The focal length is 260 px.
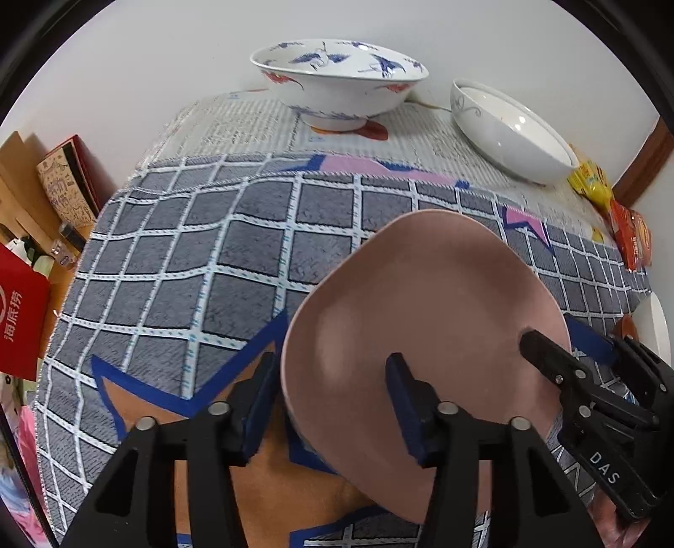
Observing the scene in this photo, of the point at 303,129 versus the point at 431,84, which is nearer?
the point at 303,129

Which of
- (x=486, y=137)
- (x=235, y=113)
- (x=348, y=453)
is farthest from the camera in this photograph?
(x=235, y=113)

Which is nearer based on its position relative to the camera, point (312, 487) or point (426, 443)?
point (426, 443)

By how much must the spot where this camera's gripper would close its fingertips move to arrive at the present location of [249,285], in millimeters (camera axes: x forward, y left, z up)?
(9, 46, 39)

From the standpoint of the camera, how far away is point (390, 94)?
0.565 feet

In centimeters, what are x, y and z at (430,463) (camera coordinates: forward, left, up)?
(6.2, -3.0, -5.1)

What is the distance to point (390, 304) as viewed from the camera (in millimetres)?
130

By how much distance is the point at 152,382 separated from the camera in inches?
4.04

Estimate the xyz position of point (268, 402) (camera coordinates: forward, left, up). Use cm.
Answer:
(9.4, 2.5, -4.3)

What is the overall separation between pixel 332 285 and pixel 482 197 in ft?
0.57

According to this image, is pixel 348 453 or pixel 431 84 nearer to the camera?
pixel 348 453

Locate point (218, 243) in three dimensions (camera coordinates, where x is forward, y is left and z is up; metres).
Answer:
(0.144, 0.068, 0.030)

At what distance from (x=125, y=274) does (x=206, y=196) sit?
8.6 centimetres

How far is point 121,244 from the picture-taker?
6.07 inches

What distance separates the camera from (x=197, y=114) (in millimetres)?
244

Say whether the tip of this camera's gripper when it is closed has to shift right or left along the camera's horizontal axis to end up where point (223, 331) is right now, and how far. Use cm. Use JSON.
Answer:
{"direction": "left", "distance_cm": 5.6}

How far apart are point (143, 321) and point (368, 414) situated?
0.438 feet

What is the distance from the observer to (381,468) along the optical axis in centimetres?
9.3

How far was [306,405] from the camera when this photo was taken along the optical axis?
0.323 feet

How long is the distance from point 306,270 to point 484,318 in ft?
0.37

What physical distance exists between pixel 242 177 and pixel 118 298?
13.2cm

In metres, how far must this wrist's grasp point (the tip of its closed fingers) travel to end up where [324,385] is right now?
0.02

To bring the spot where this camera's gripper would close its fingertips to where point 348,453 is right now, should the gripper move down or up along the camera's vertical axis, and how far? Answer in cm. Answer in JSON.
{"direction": "down", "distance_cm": 3.3}

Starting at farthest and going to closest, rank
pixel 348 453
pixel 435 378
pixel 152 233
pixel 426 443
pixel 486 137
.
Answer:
pixel 486 137 > pixel 152 233 > pixel 435 378 > pixel 348 453 > pixel 426 443

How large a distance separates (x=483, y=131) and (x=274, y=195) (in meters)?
0.23

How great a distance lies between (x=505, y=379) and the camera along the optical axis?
4.90 inches

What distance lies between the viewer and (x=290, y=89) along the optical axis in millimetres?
168
